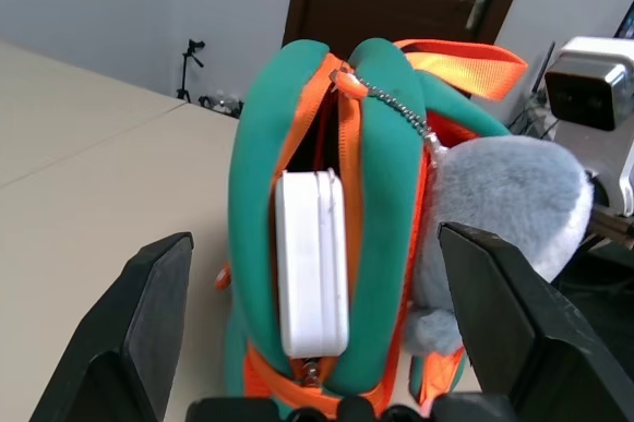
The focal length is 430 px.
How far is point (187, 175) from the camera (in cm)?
57.0
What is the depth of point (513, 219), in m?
0.165
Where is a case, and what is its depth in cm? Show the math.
Location: (312, 264)
Edges: (307, 172), (315, 357)
Size in the image = √((315 − 307)² + (357 − 172)²) = 185 px
Actual size ≈ 8.3 cm
Depth = focal length × actual size / size in the image = 430 × 8.3 / 185 = 19.3 cm
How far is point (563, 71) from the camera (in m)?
0.252
